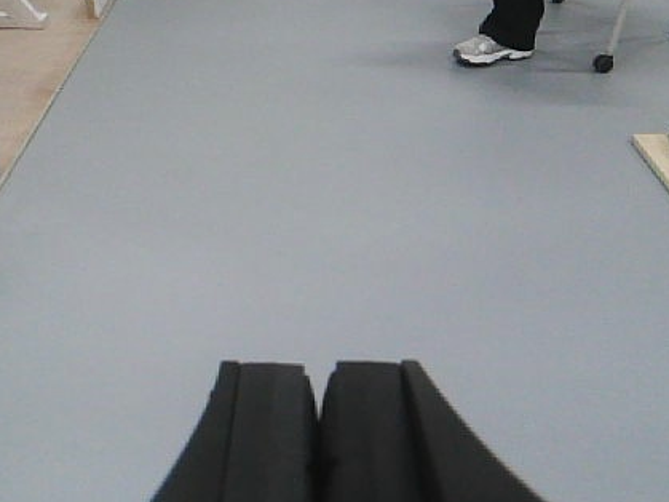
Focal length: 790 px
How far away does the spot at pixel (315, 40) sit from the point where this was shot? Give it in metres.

2.713 metres

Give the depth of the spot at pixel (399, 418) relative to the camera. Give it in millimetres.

129 millimetres

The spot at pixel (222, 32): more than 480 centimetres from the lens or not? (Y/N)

N

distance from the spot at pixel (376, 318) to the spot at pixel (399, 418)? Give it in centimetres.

140.0 centimetres

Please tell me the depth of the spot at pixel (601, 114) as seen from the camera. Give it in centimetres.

229.4 centimetres

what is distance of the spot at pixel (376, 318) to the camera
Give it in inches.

60.0 inches

